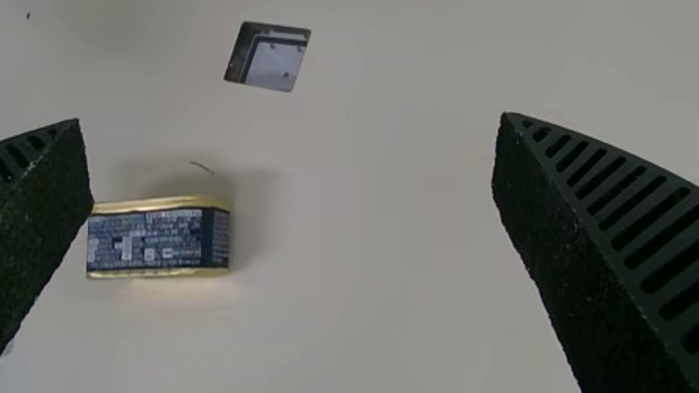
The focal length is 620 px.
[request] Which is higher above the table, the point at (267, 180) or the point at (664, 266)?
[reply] It's the point at (664, 266).
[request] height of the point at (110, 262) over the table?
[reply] Its height is 2 inches.
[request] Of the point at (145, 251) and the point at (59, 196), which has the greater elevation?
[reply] The point at (59, 196) is higher.
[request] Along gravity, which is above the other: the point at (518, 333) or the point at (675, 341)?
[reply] It's the point at (675, 341).
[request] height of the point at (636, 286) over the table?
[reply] It's 12 inches up.
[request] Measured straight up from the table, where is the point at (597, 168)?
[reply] Its height is 11 inches.
